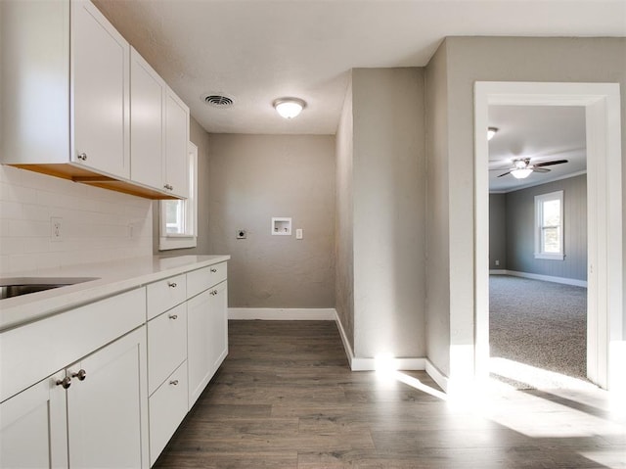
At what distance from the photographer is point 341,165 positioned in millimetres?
3182

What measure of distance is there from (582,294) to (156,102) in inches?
290

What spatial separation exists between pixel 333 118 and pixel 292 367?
8.65ft

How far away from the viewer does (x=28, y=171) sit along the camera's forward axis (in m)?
1.39

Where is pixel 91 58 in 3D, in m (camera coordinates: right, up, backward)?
(-1.01, 0.80, -1.34)

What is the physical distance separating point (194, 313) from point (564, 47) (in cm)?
300

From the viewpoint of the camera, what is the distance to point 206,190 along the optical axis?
12.4ft

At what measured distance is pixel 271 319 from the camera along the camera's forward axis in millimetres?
3795

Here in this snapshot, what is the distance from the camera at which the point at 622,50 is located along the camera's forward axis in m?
2.02

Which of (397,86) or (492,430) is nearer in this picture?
(492,430)

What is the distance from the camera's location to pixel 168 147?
2.15m

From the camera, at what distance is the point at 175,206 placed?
3162 mm

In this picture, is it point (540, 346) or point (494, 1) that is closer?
point (494, 1)

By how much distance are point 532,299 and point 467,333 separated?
4226 millimetres

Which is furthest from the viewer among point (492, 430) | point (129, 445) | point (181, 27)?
point (181, 27)

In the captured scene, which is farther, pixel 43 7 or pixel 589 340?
pixel 589 340

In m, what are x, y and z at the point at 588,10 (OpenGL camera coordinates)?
(1.66, 1.35, -1.77)

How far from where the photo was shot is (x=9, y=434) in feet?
2.11

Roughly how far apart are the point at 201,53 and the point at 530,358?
3.61 m

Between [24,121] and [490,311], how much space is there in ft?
16.6

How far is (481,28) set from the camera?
6.28 ft

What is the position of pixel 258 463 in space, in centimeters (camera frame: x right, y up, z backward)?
(-26, -108, -139)

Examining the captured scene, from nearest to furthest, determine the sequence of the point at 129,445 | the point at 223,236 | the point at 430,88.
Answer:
the point at 129,445 < the point at 430,88 < the point at 223,236
